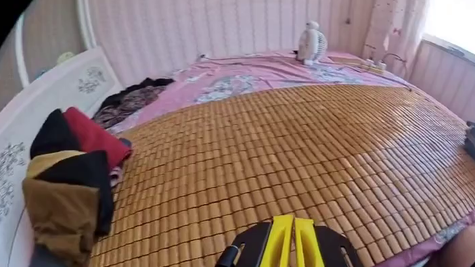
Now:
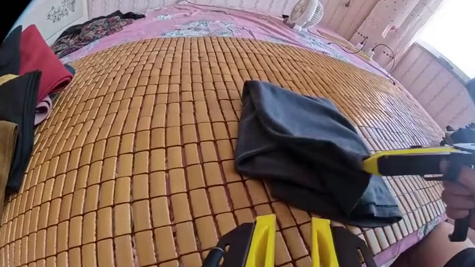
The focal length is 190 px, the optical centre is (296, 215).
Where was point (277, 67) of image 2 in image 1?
[292, 115]
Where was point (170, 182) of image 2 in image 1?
[224, 224]
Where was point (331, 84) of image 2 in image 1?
[343, 116]
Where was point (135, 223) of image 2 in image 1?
[204, 251]
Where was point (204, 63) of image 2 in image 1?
[234, 126]
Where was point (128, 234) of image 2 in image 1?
[200, 257]
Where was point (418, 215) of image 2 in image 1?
[430, 222]
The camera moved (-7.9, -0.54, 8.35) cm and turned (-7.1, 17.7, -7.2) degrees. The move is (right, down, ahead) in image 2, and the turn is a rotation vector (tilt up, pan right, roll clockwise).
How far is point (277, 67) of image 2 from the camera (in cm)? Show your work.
Same point in image 1: (292, 115)
Lens distortion: too large to triangulate
Depth by eye: about 41.9 cm
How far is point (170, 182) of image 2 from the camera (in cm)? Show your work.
Same point in image 1: (224, 224)
Lens distortion: too large to triangulate
Depth by eye: about 19.1 cm
